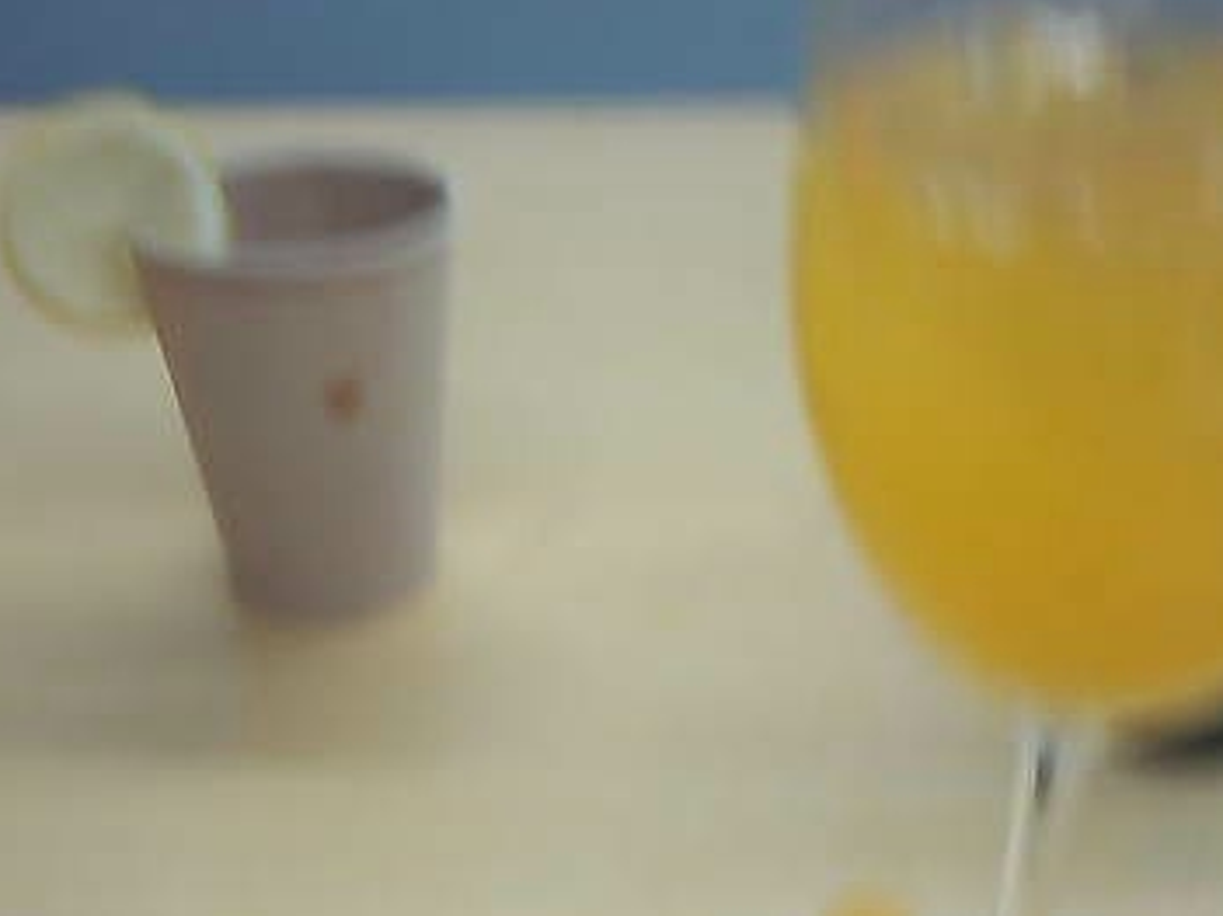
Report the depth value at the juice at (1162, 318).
The camera is 14.0 cm from the juice at (1162, 318).

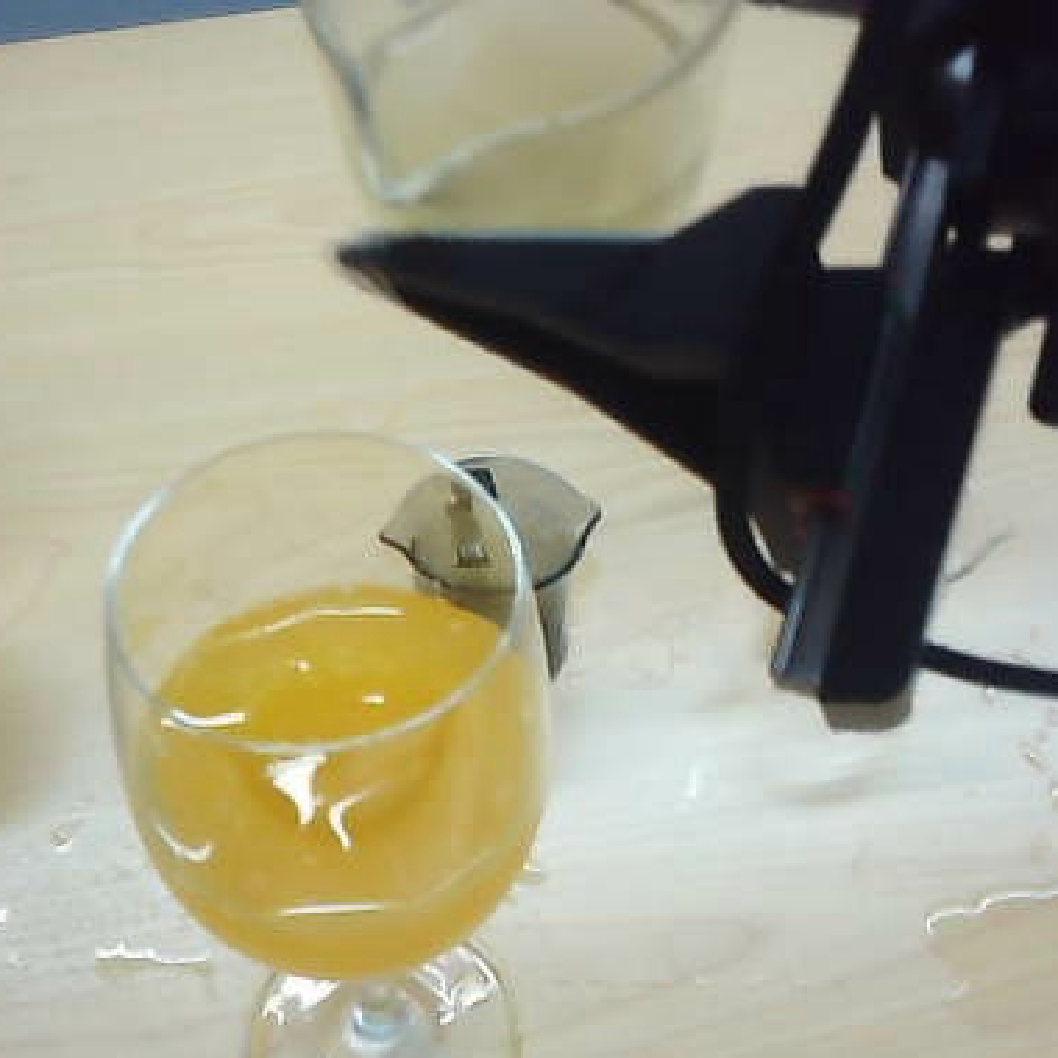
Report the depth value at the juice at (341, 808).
The camera is 20.4 cm from the juice at (341, 808).

